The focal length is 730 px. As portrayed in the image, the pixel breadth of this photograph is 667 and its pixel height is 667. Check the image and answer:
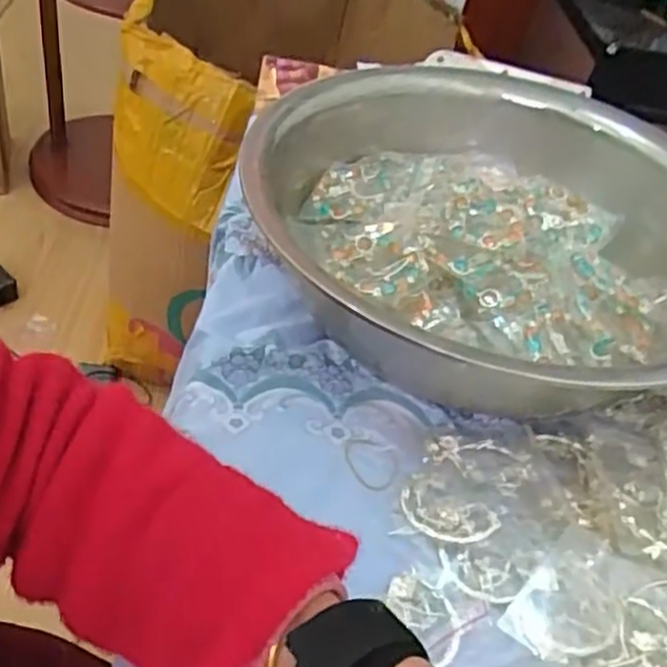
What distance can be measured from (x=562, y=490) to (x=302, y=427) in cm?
15.4

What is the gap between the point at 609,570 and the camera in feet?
1.288

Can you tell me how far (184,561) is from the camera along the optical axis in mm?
250

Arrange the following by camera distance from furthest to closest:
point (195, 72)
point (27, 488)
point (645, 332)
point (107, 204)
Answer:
point (107, 204), point (195, 72), point (645, 332), point (27, 488)

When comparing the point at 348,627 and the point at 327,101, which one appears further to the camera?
the point at 327,101

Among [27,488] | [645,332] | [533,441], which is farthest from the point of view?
[645,332]

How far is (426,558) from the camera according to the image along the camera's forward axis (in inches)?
15.28

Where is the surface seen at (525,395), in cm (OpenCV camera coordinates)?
(10.9, 3.6, 42.6)

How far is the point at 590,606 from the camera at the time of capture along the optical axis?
0.384m

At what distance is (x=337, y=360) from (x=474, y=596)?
170 mm

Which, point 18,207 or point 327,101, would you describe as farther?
point 18,207

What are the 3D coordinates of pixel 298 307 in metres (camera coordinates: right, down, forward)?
(-0.025, -0.018, 0.514)

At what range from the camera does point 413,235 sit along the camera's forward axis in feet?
1.671

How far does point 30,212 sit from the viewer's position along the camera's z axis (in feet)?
5.968

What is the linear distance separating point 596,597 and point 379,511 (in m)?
0.120

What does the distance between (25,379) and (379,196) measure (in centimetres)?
32.4

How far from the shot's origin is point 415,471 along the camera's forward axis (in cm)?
43.0

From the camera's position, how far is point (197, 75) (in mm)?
968

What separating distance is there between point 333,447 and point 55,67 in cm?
164.9

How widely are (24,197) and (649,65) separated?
1.485 meters

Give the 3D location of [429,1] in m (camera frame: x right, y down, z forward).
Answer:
(0.158, -0.551, 1.253)

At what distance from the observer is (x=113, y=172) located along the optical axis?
173.1 cm
